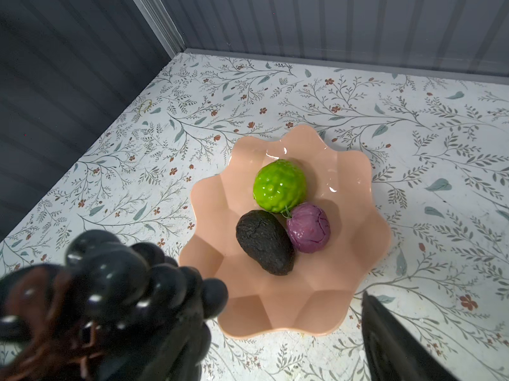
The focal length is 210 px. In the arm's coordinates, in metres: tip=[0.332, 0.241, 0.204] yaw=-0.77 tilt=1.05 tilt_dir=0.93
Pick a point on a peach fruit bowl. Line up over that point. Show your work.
Peach fruit bowl: at (301, 300)
Where the gripper would land: (311, 319)
Gap right in the image: about -0.012 m
Gap up in the image: about 0.018 m
Image right, in the arm's axes = (cos(yaw), sin(yaw)) = (cos(-0.77), sin(-0.77)) = (0.718, -0.696)
Image up, in the arm's axes = (-sin(yaw), cos(yaw)) = (0.696, 0.718)
Move = gap right * image right + gap up * image up = -0.012 * (0.718, -0.696) + 0.018 * (0.696, 0.718) = (0.004, 0.021) m
Target = tip + move = (0.332, 0.241) + (0.004, 0.021) = (0.336, 0.262) m
Distance to move = sqrt(0.004^2 + 0.021^2) = 0.021 m
Already lined up (within 0.02 m)? 0.021 >= 0.02, so no
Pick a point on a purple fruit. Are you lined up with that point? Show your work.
Purple fruit: at (307, 224)
Where the gripper would land: (311, 319)
Gap right in the image: about 0.004 m
Gap up in the image: about 0.090 m
Image right, in the arm's axes = (cos(yaw), sin(yaw)) = (cos(-0.77), sin(-0.77)) = (0.718, -0.696)
Image up, in the arm's axes = (-sin(yaw), cos(yaw)) = (0.696, 0.718)
Move = gap right * image right + gap up * image up = 0.004 * (0.718, -0.696) + 0.090 * (0.696, 0.718) = (0.066, 0.062) m
Target = tip + move = (0.332, 0.241) + (0.066, 0.062) = (0.398, 0.303) m
Distance to move = sqrt(0.066^2 + 0.062^2) = 0.091 m
Lined up (within 0.02 m)? 0.091 >= 0.02, so no
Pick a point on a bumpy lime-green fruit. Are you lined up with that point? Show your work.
Bumpy lime-green fruit: at (280, 184)
Where the gripper would land: (311, 319)
Gap right in the image: about -0.026 m
Gap up in the image: about 0.134 m
Image right, in the arm's axes = (cos(yaw), sin(yaw)) = (cos(-0.77), sin(-0.77)) = (0.718, -0.696)
Image up, in the arm's axes = (-sin(yaw), cos(yaw)) = (0.696, 0.718)
Move = gap right * image right + gap up * image up = -0.026 * (0.718, -0.696) + 0.134 * (0.696, 0.718) = (0.075, 0.114) m
Target = tip + move = (0.332, 0.241) + (0.075, 0.114) = (0.407, 0.355) m
Distance to move = sqrt(0.075^2 + 0.114^2) = 0.136 m
Lined up (within 0.02 m)? 0.136 >= 0.02, so no
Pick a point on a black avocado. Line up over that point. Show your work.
Black avocado: at (263, 238)
Where the gripper would land: (311, 319)
Gap right in the image: about -0.051 m
Gap up in the image: about 0.079 m
Image right, in the arm's axes = (cos(yaw), sin(yaw)) = (cos(-0.77), sin(-0.77)) = (0.718, -0.696)
Image up, in the arm's axes = (-sin(yaw), cos(yaw)) = (0.696, 0.718)
Move = gap right * image right + gap up * image up = -0.051 * (0.718, -0.696) + 0.079 * (0.696, 0.718) = (0.018, 0.092) m
Target = tip + move = (0.332, 0.241) + (0.018, 0.092) = (0.350, 0.333) m
Distance to move = sqrt(0.018^2 + 0.092^2) = 0.094 m
Already lined up (within 0.02 m)? 0.094 >= 0.02, so no
